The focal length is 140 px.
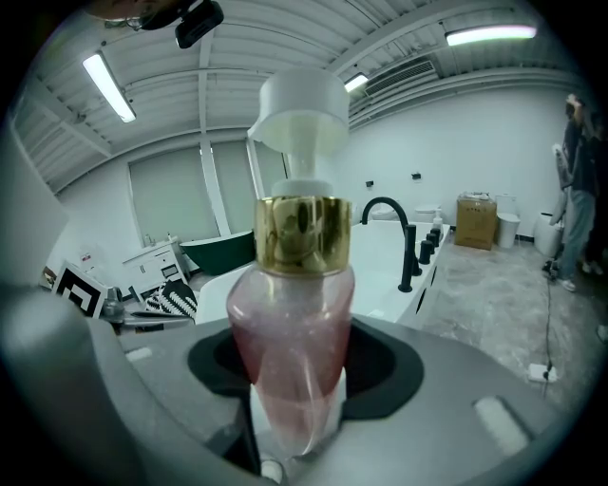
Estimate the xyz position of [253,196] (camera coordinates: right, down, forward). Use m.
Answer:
(-1.181, -1.074, 3.116)

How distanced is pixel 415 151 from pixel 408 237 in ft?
10.564

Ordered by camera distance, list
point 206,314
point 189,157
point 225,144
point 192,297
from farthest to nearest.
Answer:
1. point 225,144
2. point 189,157
3. point 192,297
4. point 206,314

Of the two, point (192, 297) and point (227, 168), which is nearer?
point (192, 297)

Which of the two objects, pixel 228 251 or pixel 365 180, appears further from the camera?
pixel 365 180

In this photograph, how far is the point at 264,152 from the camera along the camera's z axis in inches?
120.52

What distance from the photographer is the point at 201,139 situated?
2.164m

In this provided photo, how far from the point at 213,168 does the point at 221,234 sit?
139.1cm

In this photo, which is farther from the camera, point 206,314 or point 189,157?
point 189,157

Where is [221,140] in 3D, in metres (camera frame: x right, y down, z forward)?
(-1.774, -2.225, 2.444)

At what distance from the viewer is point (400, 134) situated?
2.228m

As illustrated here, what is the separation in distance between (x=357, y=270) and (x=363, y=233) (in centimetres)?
34.6

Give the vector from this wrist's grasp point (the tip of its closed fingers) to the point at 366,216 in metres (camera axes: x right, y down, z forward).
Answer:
(0.267, -0.167, 0.473)

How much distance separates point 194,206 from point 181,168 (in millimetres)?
845

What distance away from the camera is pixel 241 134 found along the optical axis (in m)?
2.561

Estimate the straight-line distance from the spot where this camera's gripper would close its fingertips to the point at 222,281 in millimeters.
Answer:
757

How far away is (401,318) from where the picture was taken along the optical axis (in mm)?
302

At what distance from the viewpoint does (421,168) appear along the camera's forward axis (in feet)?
7.202

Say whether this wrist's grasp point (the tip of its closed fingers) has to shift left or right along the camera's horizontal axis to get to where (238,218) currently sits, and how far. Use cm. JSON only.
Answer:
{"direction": "left", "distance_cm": 145.4}

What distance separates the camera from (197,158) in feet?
7.592

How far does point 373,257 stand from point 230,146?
3519 mm

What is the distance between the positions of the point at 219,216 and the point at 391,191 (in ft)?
12.369

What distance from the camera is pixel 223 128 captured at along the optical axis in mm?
2321

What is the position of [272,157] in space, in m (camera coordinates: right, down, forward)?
(-0.797, -2.124, 3.178)

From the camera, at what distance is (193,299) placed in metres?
0.816

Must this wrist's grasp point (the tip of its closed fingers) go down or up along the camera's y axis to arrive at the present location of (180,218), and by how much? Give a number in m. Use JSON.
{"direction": "up", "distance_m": 0.553}

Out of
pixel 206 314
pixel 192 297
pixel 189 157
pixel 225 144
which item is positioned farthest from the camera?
pixel 225 144
